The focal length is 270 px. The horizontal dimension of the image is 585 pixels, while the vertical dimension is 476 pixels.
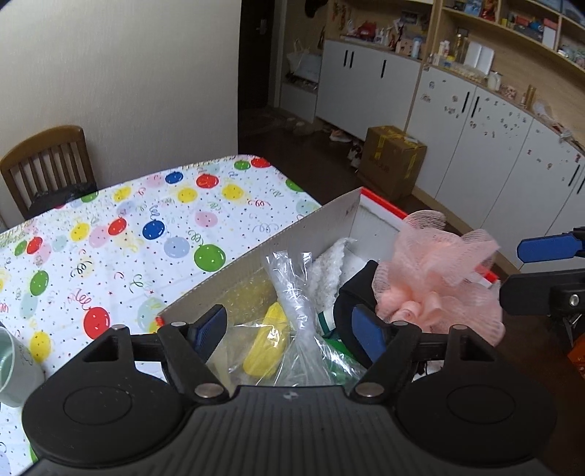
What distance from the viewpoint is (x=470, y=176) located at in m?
1.398

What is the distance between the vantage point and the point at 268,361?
0.217 metres

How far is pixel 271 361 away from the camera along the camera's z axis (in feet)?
0.712

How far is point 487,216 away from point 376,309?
168.0cm

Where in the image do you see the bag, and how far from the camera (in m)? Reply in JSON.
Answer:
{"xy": [296, 293], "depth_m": 0.236}

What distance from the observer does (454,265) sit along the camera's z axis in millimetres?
157

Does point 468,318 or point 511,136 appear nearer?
point 468,318

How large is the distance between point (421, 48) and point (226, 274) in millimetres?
1979

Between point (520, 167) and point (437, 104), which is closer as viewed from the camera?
point (520, 167)

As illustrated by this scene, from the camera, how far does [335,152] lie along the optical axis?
87.04 inches

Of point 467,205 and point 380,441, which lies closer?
point 380,441

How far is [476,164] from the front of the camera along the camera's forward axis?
1.336m

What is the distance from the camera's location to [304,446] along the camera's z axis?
0.039 metres

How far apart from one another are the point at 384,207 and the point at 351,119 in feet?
6.674

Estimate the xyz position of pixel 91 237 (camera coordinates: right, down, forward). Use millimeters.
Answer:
(-322, -9, 360)

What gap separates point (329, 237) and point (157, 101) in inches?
39.73

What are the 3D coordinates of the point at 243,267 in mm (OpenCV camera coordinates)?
(-40, 20, 235)

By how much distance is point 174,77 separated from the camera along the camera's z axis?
0.893m
